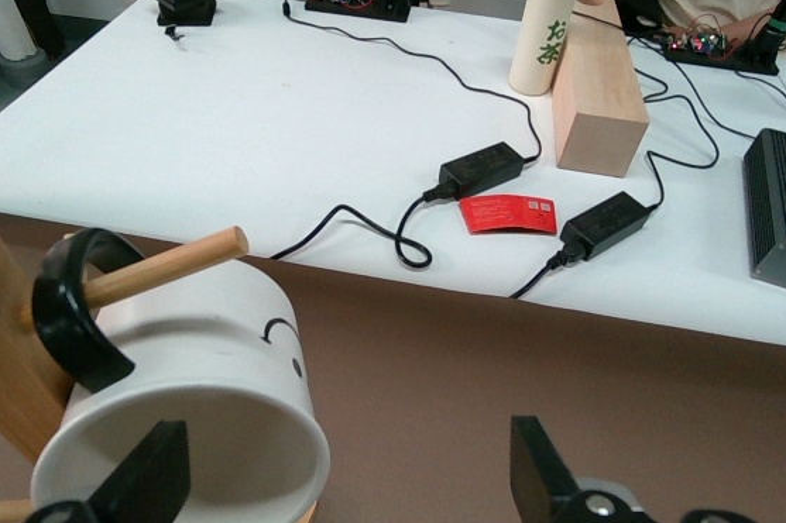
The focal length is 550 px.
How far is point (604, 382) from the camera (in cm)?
51.7
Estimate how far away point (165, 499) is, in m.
0.134
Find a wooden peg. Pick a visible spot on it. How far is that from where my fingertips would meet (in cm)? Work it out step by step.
Where the fingertips would meet: at (352, 431), depth: about 16.4 cm
Wooden peg: at (164, 265), depth: about 17.0 cm
Forward = object depth - fingertip depth = 17.0 - 16.4 = 0.6 cm
Right of the fingertips: about -5.9 cm
Down from the fingertips: about -4.9 cm
Straight-line distance = sqrt(forward^2 + right^2 + down^2) = sqrt(0.6^2 + (-5.9)^2 + (-4.9)^2) = 7.7 cm
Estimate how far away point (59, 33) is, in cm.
219.9
